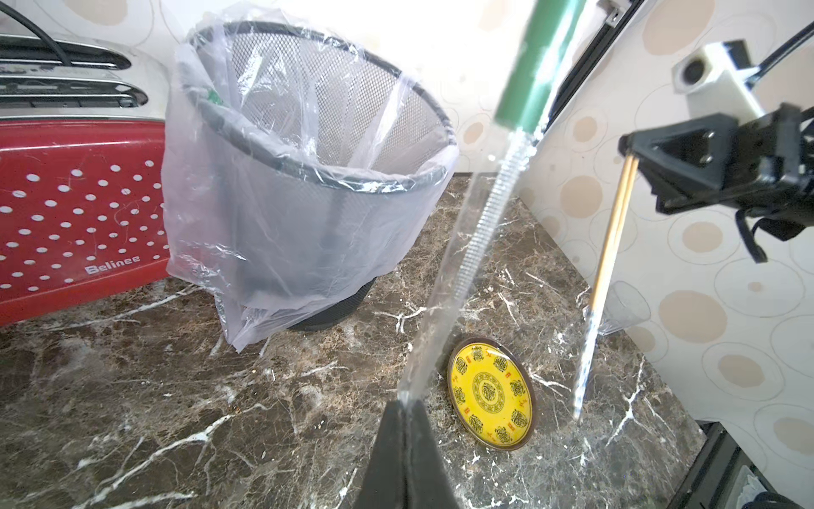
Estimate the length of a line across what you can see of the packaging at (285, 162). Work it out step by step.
Physical size ~ 28.3 cm
Endpoints: (211, 291), (354, 44)
Apparent size = sqrt((354 - 211)**2 + (291 - 44)**2) = 285 px
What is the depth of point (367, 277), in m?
0.306
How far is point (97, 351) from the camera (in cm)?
30.5
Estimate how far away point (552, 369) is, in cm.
50.9
